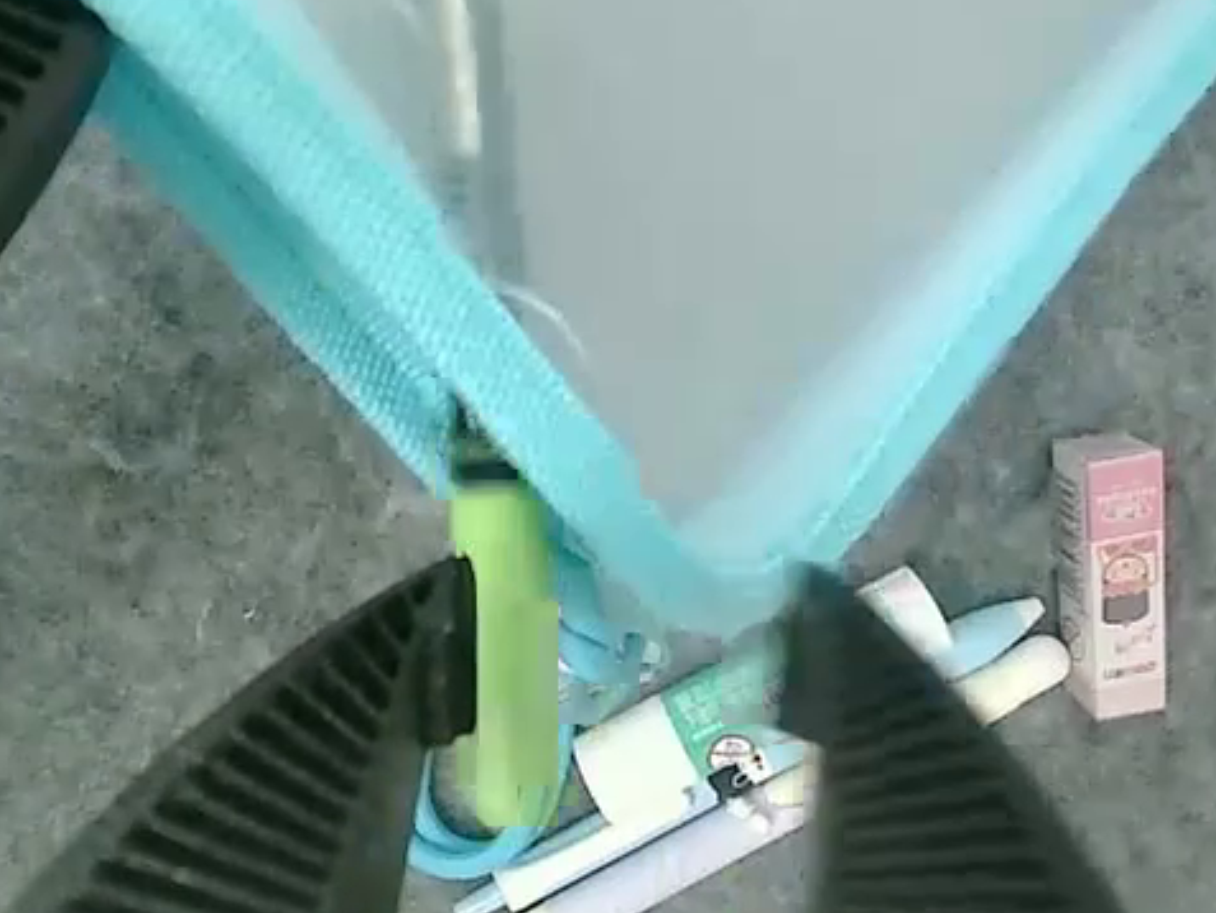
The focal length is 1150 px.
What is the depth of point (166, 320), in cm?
23.2
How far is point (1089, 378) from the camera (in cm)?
24.4
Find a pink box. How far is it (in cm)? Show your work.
Location: (1107, 575)
Endpoints: (1107, 434), (1117, 717)
Size in pixels = √((1117 − 1107)² + (717 − 434)²) = 283 px
Physical size ≈ 6.2 cm
Distance = focal length × physical size / size in pixels = 1150 × 6.2 / 283 = 25.2 cm
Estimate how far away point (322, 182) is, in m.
0.134
